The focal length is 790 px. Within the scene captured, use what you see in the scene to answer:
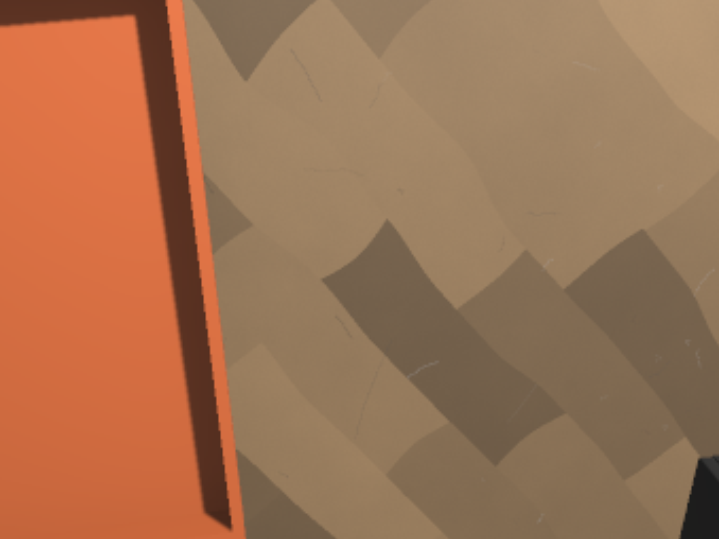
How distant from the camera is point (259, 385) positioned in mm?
227

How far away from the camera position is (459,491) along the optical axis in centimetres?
25.1

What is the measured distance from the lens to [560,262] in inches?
9.19

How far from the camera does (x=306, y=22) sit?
200 mm

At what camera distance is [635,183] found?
231 mm

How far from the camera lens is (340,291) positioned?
0.732ft

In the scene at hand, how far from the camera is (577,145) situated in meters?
0.224
